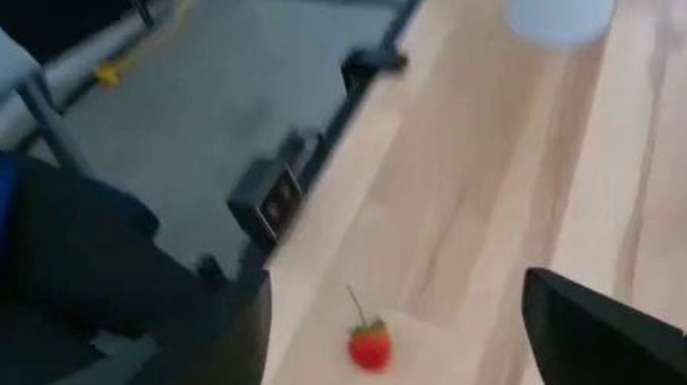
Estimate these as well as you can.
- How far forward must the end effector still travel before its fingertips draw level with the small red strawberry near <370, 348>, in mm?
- Approx. 158 millimeters.
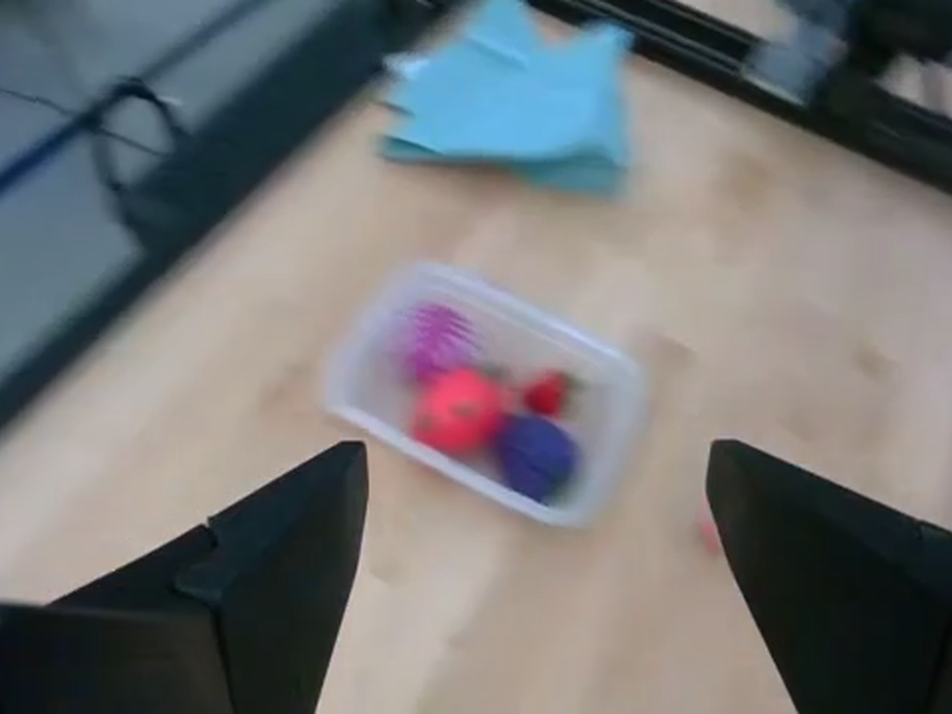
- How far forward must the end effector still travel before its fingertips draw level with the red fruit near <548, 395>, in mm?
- Approx. 286 millimeters.
